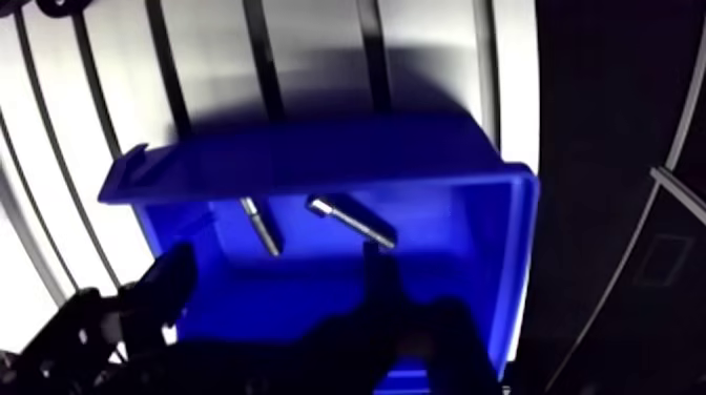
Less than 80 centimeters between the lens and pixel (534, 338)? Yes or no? No.
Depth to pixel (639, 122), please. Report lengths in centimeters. Around 101.4 centimeters.
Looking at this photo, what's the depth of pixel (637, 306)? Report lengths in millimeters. 1393 millimeters, roughly.
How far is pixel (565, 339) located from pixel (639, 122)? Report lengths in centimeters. I'd say 98.3 centimeters.
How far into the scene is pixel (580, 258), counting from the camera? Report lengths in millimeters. Close to 1292 millimeters.
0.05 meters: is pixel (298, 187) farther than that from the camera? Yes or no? Yes.
